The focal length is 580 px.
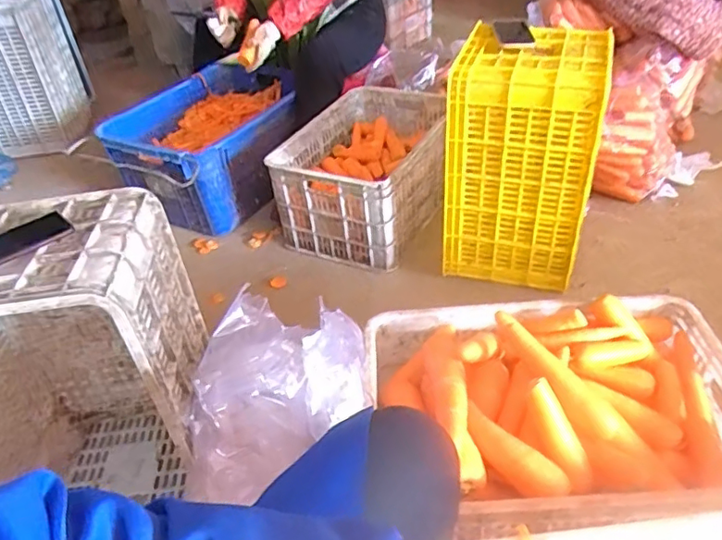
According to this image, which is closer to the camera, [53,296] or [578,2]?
[53,296]

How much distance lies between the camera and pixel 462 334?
0.961 meters

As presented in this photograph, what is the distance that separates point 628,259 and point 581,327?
2.185ft

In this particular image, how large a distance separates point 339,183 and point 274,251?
0.338 meters

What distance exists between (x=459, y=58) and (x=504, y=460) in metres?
0.809

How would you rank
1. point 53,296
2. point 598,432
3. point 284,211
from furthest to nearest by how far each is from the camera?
point 284,211
point 598,432
point 53,296

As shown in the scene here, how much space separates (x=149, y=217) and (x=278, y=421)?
37.0 centimetres

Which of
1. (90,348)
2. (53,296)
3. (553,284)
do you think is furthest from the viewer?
(553,284)

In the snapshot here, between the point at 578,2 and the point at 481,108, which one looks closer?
the point at 481,108

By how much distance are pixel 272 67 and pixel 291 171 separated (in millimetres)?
531

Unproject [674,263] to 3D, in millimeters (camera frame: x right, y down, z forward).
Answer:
(780, -15, 1435)

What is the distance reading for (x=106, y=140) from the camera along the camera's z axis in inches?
63.01

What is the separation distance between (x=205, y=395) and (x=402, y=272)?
713 millimetres

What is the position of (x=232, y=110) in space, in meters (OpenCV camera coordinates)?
(-0.419, -0.522, 1.881)

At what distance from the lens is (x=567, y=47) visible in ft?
3.925

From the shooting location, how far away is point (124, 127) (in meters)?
1.698

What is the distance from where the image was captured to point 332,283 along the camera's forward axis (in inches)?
60.13

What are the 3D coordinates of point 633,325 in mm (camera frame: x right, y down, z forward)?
(419, 86, 886)

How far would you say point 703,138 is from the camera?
187.8cm

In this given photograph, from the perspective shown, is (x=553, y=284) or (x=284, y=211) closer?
(x=553, y=284)

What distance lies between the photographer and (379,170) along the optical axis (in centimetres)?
162.3

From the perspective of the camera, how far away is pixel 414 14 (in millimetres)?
2697

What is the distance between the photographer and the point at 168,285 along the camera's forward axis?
3.007 ft
